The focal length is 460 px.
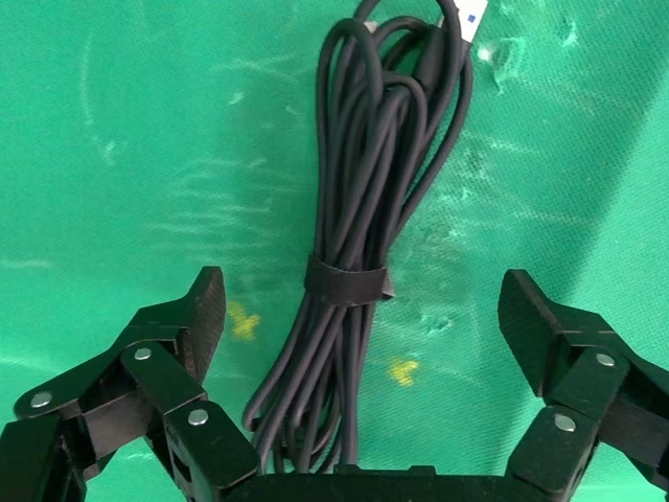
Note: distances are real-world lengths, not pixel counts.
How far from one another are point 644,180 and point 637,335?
0.058 metres

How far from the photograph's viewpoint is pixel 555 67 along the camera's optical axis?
0.497 ft

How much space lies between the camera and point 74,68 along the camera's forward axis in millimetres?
156

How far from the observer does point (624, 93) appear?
0.154m

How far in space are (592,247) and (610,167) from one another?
29 millimetres

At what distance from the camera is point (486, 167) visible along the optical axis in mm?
159

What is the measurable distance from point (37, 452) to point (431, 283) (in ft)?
0.420

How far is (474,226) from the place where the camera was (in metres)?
0.164

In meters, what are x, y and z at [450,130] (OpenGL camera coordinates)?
(0.038, 0.040, -0.149)

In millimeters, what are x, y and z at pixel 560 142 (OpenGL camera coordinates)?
(79, 38, -158)

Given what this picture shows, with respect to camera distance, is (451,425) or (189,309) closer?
(189,309)

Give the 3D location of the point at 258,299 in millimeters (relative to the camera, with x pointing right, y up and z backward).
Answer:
(-29, -18, -172)

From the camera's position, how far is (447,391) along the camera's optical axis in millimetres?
180

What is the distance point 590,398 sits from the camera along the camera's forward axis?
0.091m

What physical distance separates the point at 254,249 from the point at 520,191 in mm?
98

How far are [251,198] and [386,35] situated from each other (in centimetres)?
7.0

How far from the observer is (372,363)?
176mm

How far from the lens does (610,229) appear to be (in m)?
0.162

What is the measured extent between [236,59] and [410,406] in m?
0.144
